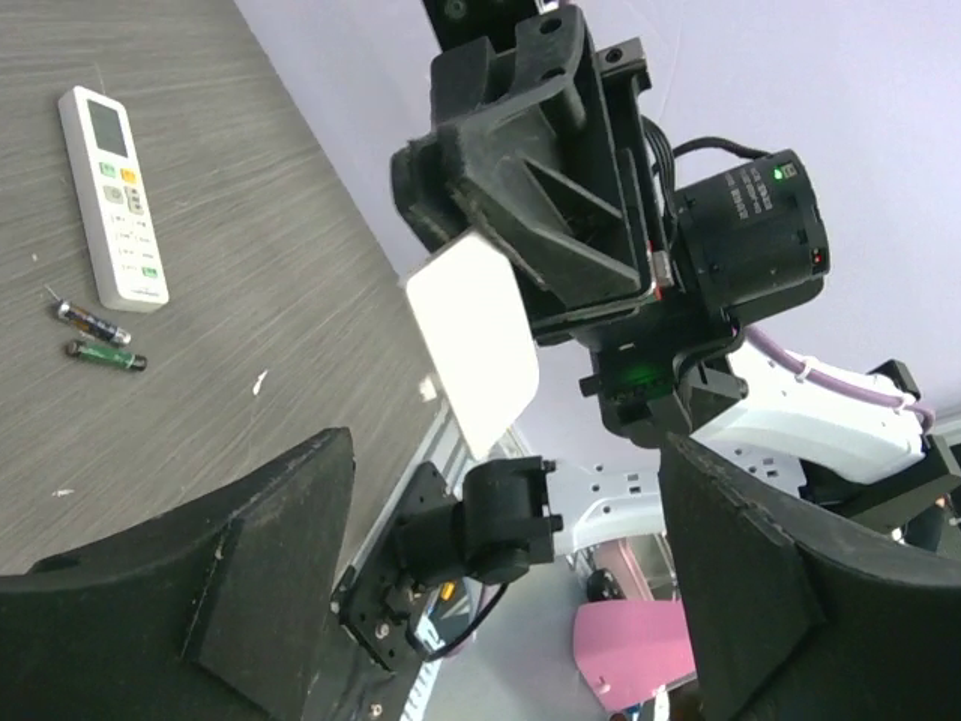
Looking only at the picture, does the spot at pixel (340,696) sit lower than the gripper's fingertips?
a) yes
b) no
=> a)
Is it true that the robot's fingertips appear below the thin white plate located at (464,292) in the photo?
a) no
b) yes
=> b)
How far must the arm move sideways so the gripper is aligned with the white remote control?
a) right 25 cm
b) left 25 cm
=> b)
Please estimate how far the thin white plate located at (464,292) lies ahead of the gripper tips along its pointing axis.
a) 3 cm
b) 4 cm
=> a)
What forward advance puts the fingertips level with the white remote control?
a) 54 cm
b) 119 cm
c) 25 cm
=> c)
